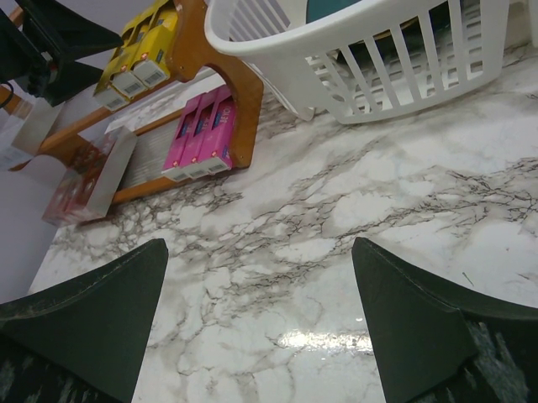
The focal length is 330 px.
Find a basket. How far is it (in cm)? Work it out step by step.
Location: (308, 65)
Endpoints: (244, 61), (501, 61)
Span in the image = 501 - 244 = 257 px
True span ≈ 25.0 cm
Depth = focal length * true span / span in the image = 330 * 25.0 / 257 = 32.1 cm
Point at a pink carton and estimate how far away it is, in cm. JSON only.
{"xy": [172, 171], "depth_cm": 49.5}
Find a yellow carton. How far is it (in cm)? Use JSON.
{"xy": [150, 69], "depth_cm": 38.1}
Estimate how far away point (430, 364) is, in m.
0.077
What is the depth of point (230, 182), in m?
0.494
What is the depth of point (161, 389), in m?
0.382
